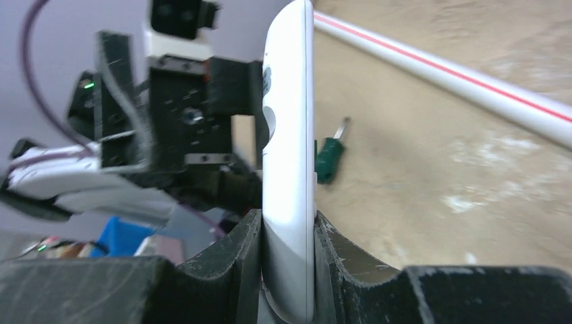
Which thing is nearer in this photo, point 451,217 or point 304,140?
point 304,140

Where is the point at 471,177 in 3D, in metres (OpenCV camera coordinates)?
(0.160, 0.010, 0.259)

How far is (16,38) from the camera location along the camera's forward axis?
49.7 cm

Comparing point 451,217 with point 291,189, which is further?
point 451,217

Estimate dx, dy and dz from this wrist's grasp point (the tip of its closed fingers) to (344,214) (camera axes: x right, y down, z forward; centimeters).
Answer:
(6.5, 3.2, 19.9)

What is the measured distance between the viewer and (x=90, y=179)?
1.293 feet

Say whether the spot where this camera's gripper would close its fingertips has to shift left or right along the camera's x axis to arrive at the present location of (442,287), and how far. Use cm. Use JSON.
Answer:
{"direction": "right", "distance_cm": 1.9}

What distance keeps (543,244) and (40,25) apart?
75.9cm

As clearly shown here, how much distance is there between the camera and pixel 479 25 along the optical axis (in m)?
0.30

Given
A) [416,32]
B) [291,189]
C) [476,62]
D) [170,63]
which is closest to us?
[291,189]

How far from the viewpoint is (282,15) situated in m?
0.13

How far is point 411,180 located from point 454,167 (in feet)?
0.14

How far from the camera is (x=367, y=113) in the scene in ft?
1.23

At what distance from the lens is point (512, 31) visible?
275 mm

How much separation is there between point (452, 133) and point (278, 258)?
0.24 m

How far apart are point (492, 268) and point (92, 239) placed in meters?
0.97

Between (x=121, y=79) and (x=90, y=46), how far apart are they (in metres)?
0.48

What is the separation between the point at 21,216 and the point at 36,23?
518 mm

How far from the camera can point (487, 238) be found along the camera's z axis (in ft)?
0.77

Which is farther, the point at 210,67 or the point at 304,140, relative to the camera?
the point at 210,67

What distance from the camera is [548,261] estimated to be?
20.4 centimetres

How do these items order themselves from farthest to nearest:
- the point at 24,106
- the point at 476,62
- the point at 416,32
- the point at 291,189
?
the point at 24,106
the point at 416,32
the point at 476,62
the point at 291,189

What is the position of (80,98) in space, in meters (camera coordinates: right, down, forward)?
(-0.192, -0.061, 0.263)

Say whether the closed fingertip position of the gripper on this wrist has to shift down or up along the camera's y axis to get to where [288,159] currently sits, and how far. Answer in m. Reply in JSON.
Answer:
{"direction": "up", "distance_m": 0.029}

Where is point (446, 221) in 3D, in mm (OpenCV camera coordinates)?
(139, 50, 262)

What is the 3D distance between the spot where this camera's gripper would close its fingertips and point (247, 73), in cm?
16.7

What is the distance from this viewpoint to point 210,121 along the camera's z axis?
25.7cm
